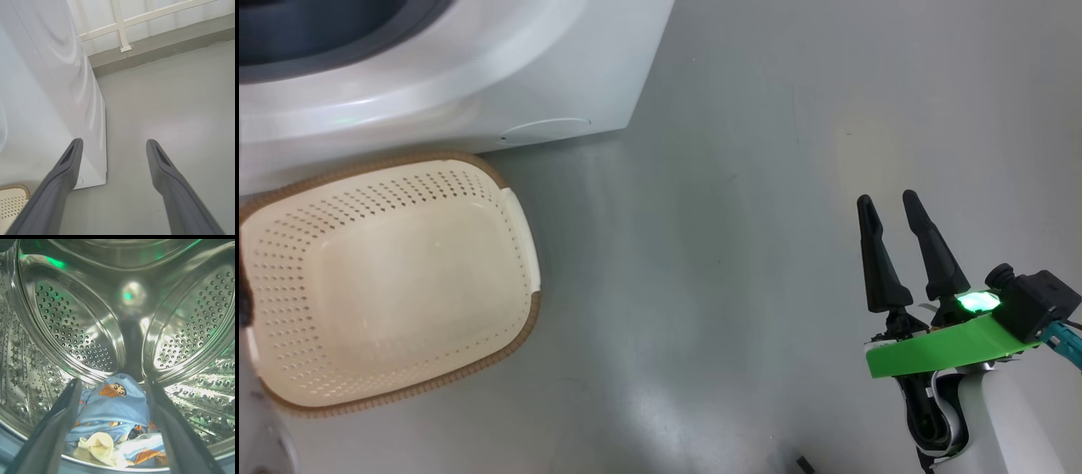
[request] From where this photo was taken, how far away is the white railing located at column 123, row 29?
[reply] The camera is separated from the white railing located at column 123, row 29 by 34.4 in.
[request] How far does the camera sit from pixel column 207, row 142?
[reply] Pixel column 207, row 142 lies at roughly 18.4 in from the camera.
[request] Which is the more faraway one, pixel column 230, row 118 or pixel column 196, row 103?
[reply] Between pixel column 230, row 118 and pixel column 196, row 103, the greater distance from the camera belongs to pixel column 196, row 103.
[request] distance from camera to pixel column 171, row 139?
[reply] The range from the camera to pixel column 171, row 139 is 20.0 in.
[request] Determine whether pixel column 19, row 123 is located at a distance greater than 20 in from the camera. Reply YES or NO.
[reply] NO
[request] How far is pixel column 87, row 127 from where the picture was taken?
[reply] From where the picture was taken, pixel column 87, row 127 is about 15.5 in away.
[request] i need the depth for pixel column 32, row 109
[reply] From the viewpoint of this photo, pixel column 32, row 109 is 10.0 in away.
